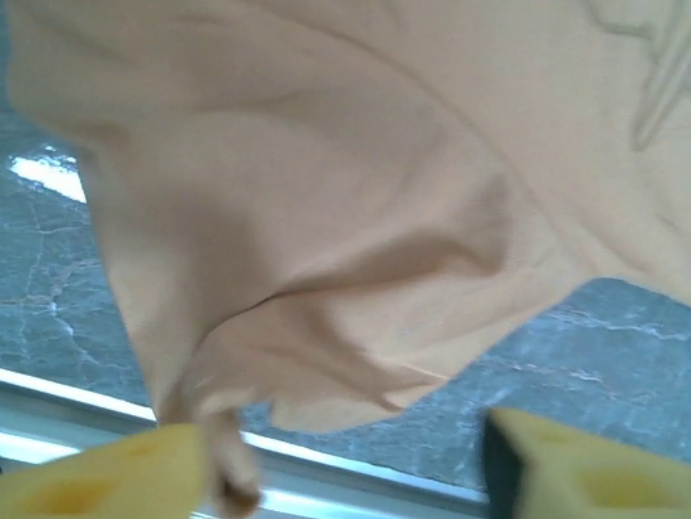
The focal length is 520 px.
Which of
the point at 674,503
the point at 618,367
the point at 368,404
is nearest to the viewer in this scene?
the point at 674,503

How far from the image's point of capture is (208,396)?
15.2cm

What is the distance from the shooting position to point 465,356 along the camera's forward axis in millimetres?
184

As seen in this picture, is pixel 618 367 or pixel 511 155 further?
pixel 618 367

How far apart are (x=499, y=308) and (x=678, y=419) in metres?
0.131

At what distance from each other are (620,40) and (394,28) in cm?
6.8

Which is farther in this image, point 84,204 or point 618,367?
point 618,367

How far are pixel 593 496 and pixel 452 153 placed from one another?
9.8 cm

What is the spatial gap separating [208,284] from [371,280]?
0.156ft

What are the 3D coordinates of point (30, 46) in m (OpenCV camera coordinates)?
(-0.068, -0.046, 0.107)

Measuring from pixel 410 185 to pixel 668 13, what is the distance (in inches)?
3.43

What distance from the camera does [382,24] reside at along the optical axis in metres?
0.125

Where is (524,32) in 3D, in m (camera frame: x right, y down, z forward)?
(0.048, -0.060, 0.136)

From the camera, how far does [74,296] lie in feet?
0.445

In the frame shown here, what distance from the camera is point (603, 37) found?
0.143 meters

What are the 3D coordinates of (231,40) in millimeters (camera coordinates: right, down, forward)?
(-26, -51, 117)

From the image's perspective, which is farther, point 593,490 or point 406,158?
point 406,158

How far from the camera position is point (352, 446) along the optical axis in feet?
0.624

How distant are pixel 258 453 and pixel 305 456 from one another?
0.056ft

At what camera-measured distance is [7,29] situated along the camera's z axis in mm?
105

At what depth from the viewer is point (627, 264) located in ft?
0.609

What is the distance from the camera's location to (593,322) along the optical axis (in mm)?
195

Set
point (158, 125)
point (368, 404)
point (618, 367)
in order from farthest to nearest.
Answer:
point (618, 367), point (368, 404), point (158, 125)
